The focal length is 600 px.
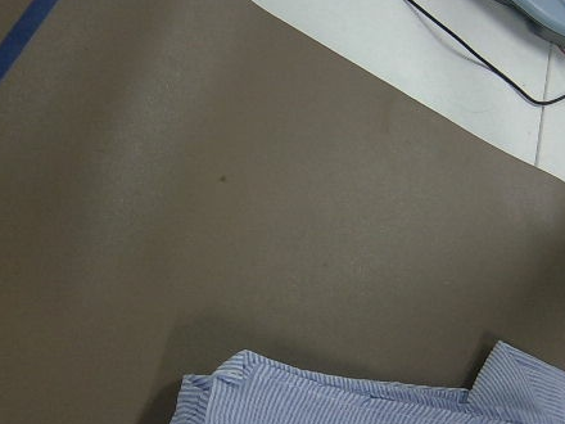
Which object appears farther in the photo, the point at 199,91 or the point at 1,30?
the point at 199,91

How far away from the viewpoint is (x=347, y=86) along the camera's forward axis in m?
0.371

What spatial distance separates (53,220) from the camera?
273 millimetres

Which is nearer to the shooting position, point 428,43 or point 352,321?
point 352,321

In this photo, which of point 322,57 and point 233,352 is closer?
point 233,352

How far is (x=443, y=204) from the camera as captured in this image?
1.215 ft

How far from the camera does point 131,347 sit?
26.9 centimetres

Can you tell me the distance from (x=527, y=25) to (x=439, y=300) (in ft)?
1.398

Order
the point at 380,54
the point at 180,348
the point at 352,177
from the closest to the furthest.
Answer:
the point at 180,348
the point at 352,177
the point at 380,54

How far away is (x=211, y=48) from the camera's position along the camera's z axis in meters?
0.339

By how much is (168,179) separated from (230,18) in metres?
0.113

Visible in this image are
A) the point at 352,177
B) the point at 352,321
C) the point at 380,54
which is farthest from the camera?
the point at 380,54

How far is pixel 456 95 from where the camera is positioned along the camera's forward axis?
56.1 centimetres

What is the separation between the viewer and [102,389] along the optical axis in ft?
0.847

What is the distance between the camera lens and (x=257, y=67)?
13.69 inches

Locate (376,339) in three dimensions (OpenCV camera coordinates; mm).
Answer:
(50, 68, 321)

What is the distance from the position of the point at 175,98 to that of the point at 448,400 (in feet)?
0.723

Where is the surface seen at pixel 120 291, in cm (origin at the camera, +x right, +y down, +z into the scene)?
(-7.4, 3.6, 27.4)

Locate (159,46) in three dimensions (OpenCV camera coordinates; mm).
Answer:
(-67, -90, 325)

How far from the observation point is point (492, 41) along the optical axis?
1.994 feet

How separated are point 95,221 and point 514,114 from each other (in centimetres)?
45.0

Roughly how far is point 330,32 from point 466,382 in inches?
12.59

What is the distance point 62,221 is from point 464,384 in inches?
9.09
